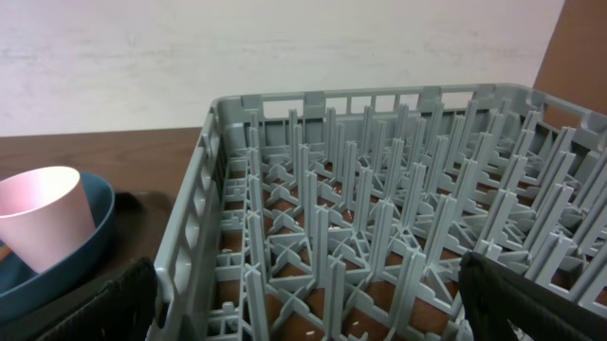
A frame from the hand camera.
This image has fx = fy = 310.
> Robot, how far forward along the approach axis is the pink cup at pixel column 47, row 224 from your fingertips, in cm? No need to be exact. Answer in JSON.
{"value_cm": 14}
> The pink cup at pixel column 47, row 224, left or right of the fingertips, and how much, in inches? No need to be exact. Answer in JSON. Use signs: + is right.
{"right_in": -8}
